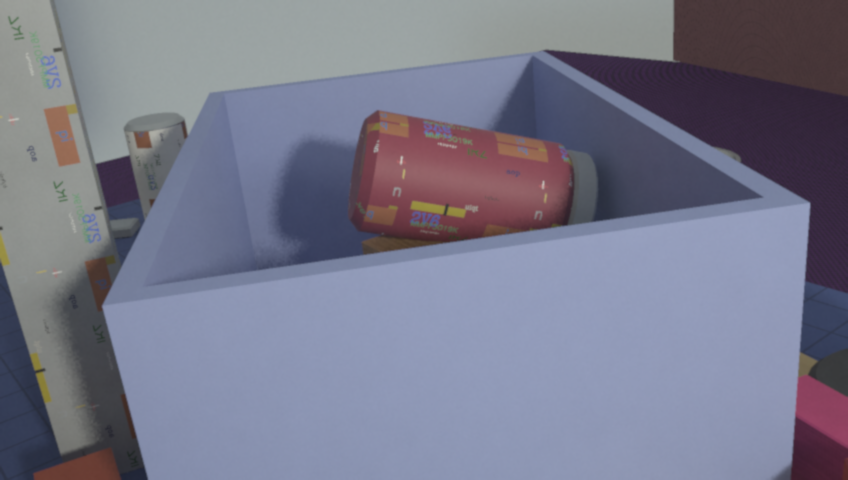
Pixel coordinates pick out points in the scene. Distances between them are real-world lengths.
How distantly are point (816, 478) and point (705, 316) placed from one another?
129 millimetres

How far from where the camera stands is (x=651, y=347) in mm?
333

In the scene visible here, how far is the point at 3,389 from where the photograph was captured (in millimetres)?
602

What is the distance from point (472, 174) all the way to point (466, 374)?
7.20 inches

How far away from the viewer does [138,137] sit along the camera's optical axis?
0.737 meters

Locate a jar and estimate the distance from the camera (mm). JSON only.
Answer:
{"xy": [463, 181], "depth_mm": 484}

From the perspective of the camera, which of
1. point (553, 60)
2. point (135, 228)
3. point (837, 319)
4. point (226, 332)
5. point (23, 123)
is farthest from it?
point (135, 228)

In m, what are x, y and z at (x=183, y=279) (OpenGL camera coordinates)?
(-0.109, -0.018, -0.385)

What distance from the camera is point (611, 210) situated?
0.520 metres

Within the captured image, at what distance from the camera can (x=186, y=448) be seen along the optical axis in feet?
1.054

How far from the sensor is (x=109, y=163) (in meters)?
4.635

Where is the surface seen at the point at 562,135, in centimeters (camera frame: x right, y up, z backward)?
(9.8, 7.4, -60.6)

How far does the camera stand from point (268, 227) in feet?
2.232

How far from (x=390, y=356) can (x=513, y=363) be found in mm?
48

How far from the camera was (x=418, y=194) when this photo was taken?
1.579 feet

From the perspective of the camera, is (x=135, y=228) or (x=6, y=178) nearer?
(x=6, y=178)

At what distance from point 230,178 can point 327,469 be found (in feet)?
1.044

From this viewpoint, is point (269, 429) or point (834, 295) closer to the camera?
point (269, 429)
